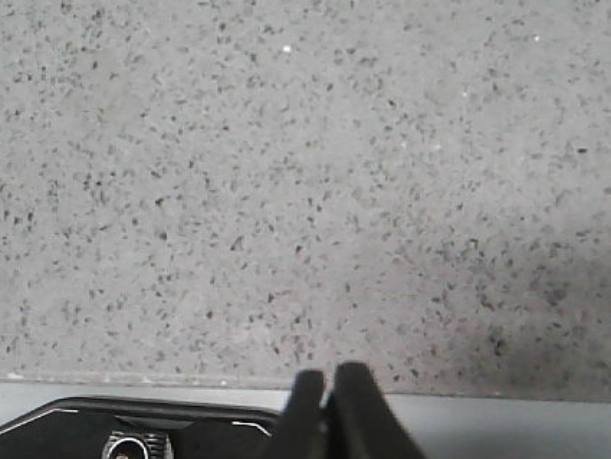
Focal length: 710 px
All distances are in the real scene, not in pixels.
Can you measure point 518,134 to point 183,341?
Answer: Around 12.1 cm
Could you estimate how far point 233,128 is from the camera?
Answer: Around 22.6 cm
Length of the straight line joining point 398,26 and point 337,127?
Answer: Around 4.0 cm
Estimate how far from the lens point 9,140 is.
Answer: Around 23.1 cm
